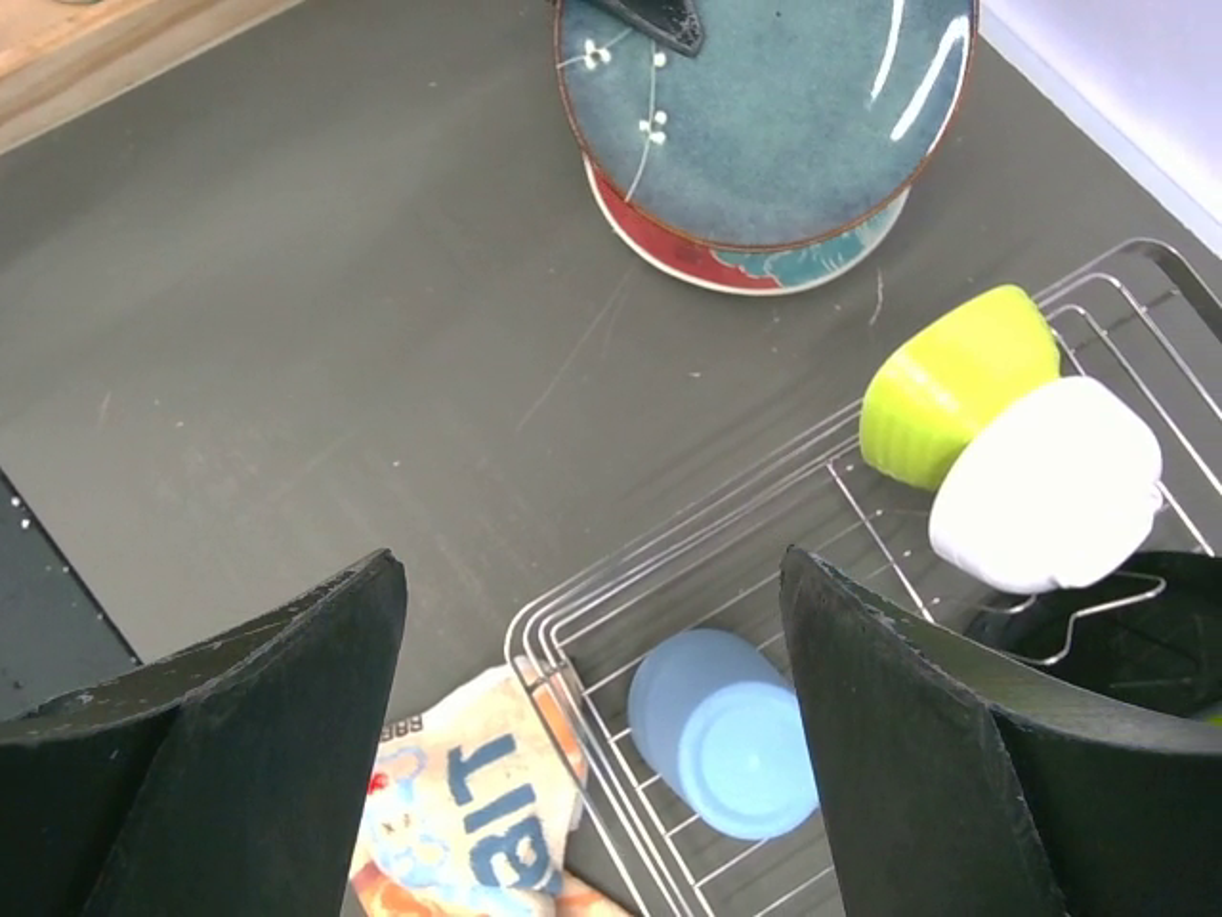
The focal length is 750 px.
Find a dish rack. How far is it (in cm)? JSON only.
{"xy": [1135, 319], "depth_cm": 49.5}
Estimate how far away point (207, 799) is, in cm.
7.4
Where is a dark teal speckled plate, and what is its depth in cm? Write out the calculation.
Pixel: (812, 106)
Edge pixels: (573, 125), (946, 125)
Size in pixels = 946 - 573 = 373 px
Physical size ~ 19.7 cm
Depth = focal length * physical size / size in pixels = 750 * 19.7 / 373 = 39.6 cm
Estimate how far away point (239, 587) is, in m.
0.45
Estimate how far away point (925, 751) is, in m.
0.08
